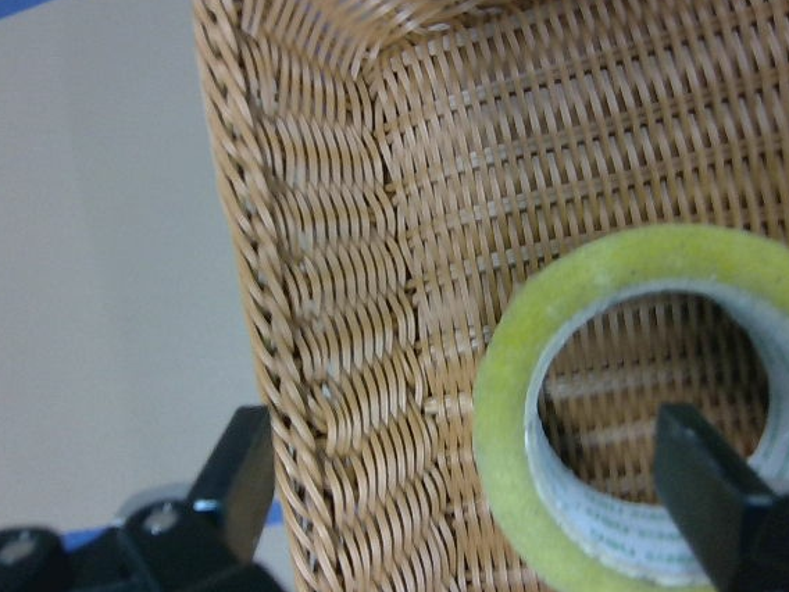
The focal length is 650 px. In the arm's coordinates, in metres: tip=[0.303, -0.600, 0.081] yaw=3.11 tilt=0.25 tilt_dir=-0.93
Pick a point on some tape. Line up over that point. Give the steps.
Tape: at (602, 548)
Where the gripper would land: (472, 405)
Gap right in the picture: about 0.035 m
Gap up in the picture: about -0.040 m
Picture right, in the arm's axes = (cos(yaw), sin(yaw)) = (cos(3.11), sin(3.11)) = (-1.000, 0.032)
Picture up, in the arm's axes = (-sin(yaw), cos(yaw)) = (-0.032, -1.000)
Move = gap right * picture right + gap up * picture up = 0.035 * (-1.000, 0.032) + (-0.040) * (-0.032, -1.000) = (-0.034, 0.041) m
Target = tip + move = (0.303, -0.600) + (-0.034, 0.041) = (0.269, -0.559) m
Length of the move = sqrt((-0.034)^2 + 0.041^2) = 0.053 m
Lined up already (within 0.02 m)? 0.053 >= 0.02, so no
